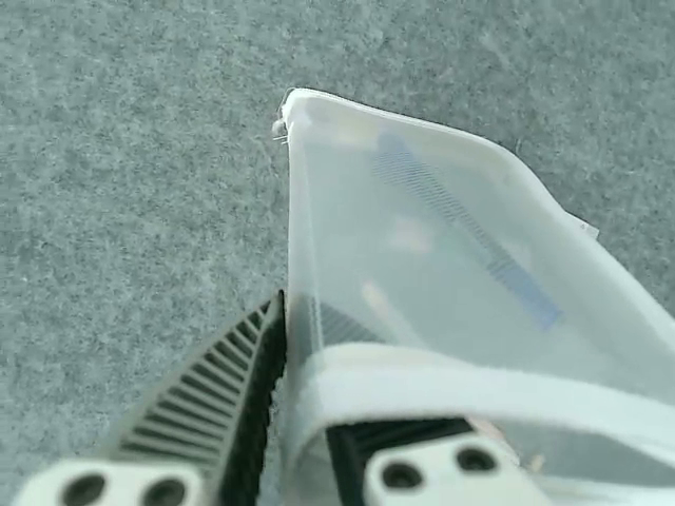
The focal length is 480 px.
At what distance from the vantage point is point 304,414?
0.096m

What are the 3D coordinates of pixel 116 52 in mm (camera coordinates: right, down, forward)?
(-114, -106, 247)

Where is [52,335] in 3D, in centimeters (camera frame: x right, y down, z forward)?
(-14.2, 4.0, 23.8)

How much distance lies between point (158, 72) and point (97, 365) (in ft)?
0.504

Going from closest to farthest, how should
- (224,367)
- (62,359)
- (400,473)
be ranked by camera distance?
(400,473) → (224,367) → (62,359)

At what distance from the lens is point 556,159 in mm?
278

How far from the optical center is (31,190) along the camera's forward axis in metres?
0.239

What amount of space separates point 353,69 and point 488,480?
0.776 feet

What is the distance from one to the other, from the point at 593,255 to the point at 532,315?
0.050 m

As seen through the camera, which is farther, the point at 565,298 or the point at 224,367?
the point at 565,298

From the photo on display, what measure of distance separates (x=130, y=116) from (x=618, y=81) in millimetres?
278

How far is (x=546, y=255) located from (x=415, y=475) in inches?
8.72

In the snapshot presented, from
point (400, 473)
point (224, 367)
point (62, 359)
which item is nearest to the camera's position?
point (400, 473)

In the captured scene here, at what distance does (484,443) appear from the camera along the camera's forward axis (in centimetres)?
7.7

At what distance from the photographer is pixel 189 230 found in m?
0.248

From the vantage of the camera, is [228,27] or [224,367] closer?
[224,367]

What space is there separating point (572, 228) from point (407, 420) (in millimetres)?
219

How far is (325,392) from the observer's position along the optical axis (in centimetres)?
9.5

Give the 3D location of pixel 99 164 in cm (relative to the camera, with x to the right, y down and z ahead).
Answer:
(-12.1, -4.7, 24.4)

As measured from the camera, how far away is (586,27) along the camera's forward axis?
0.924 feet

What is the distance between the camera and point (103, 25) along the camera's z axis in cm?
24.7

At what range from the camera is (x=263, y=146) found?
25.5cm
